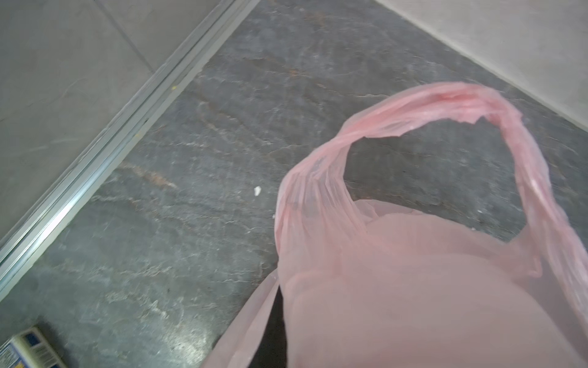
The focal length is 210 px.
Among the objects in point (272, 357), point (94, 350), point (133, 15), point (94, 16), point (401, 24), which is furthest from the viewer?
point (401, 24)

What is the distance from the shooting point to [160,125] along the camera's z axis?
0.252m

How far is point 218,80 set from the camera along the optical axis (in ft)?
0.887

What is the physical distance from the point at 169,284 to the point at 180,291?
0.013 meters

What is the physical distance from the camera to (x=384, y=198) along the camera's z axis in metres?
0.252

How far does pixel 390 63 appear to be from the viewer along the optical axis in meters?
0.295

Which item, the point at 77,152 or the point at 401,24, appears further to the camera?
the point at 401,24

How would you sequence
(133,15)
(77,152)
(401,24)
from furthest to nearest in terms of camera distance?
(401,24) → (77,152) → (133,15)

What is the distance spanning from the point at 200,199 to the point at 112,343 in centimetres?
15.0

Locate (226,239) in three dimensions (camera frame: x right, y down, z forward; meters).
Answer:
(-0.075, 0.067, 0.229)

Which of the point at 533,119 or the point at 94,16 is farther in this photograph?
the point at 533,119

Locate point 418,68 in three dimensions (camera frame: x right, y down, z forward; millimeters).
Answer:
(180, -143, 297)

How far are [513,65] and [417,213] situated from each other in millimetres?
266

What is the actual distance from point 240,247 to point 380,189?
0.582 ft

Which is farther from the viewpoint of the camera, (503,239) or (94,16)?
(503,239)

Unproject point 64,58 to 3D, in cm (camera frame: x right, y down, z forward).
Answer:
(-24.3, -11.5, 21.7)

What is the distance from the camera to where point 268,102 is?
0.268m

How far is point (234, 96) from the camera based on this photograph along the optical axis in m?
0.267

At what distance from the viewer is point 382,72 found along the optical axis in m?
0.291

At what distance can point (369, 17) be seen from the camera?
0.310 m

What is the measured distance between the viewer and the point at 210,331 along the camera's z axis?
20.9 centimetres

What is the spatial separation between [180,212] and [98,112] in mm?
185

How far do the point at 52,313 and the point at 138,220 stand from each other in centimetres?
10.7
